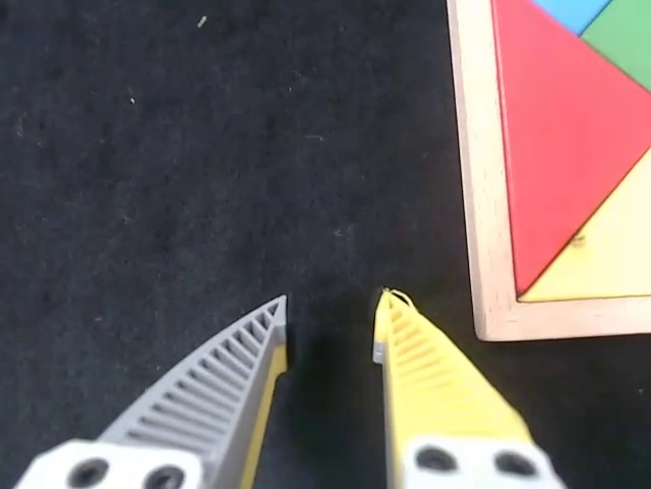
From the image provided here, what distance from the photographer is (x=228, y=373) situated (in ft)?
0.314

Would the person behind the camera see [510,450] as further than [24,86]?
No

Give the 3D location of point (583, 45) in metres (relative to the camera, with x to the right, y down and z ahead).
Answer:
(0.082, -0.059, 0.141)

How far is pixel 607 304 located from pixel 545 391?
0.102ft

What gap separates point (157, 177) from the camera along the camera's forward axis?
144 mm

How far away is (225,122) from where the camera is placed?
145 mm

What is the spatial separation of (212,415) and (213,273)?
6.1 cm

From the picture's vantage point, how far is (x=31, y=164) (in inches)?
5.72

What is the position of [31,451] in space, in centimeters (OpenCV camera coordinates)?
(-8.3, 6.3, 13.6)

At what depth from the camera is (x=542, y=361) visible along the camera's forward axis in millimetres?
136

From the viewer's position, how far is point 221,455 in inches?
2.96

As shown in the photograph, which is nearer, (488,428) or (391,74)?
(488,428)

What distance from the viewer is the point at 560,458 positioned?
0.435 feet

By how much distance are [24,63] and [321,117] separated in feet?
0.319

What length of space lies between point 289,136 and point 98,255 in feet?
0.226

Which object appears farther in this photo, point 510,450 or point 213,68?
point 213,68

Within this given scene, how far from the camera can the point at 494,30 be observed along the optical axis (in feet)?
0.465

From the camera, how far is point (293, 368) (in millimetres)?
137

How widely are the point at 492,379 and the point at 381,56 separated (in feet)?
0.340

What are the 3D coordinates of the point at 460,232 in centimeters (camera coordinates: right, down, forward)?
(4.4, -0.2, 14.0)

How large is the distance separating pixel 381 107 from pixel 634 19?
0.270 feet
